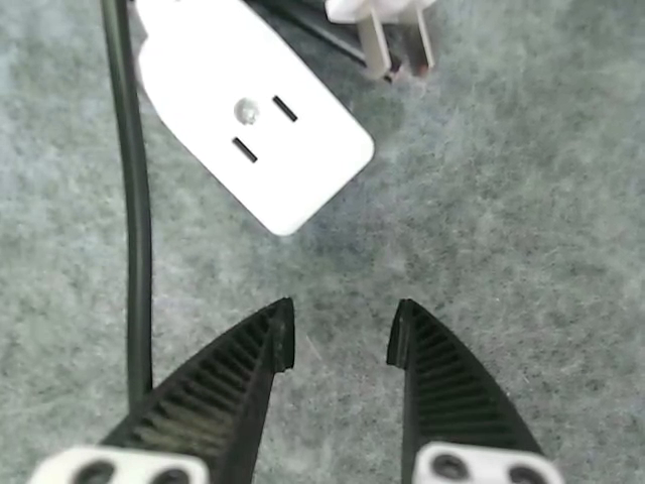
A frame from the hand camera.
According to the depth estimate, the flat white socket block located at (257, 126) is 9.6 cm from the camera.
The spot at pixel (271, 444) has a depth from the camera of 14.0 cm.
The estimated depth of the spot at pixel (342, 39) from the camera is 10.6 cm.
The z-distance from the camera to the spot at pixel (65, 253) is 12.2 cm.
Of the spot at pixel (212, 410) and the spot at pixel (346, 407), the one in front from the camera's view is the spot at pixel (212, 410).
